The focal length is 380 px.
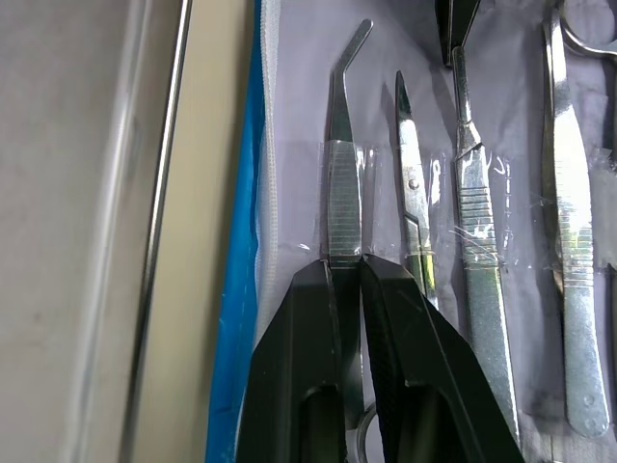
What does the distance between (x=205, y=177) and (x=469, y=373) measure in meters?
0.092

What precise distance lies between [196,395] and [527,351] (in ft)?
0.313

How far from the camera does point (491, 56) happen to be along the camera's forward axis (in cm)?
12.0

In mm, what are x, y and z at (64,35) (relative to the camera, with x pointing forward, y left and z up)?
(136, 90, 72)

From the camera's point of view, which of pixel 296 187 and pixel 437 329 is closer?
pixel 437 329

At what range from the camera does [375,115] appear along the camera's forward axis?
0.377ft

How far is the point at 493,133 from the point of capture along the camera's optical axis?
11.4 centimetres

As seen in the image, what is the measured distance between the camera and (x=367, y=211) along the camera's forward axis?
0.107 metres

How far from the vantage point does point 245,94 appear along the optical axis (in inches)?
4.73

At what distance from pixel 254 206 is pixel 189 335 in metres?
0.044

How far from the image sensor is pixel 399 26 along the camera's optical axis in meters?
0.118

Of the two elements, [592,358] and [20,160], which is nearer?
[592,358]

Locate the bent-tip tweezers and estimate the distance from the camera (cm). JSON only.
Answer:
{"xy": [342, 183], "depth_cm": 10.8}

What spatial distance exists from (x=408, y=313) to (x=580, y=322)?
2.60 inches

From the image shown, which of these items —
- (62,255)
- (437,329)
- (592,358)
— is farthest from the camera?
(62,255)

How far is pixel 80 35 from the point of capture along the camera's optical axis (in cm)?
13.6

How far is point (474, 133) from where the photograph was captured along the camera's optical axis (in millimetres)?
114

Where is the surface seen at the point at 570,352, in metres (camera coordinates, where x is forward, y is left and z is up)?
(0.103, -0.072, -0.033)
